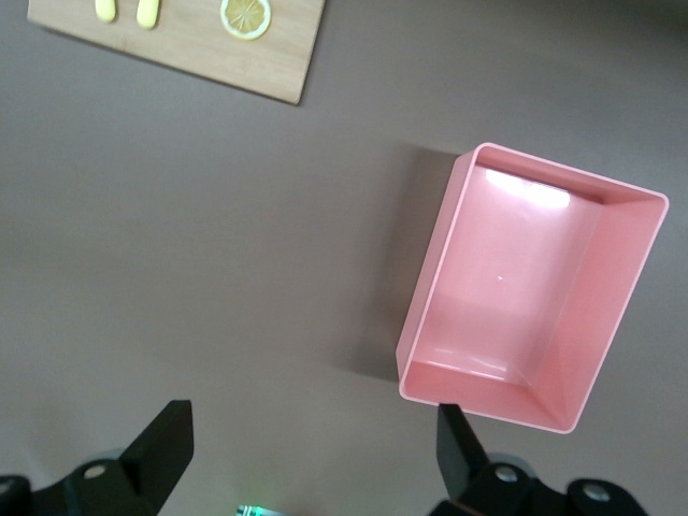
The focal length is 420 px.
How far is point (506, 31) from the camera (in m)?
0.527
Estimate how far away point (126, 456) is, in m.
0.115
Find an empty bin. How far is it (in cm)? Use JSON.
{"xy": [430, 291], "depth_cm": 49.8}
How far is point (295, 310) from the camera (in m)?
0.597
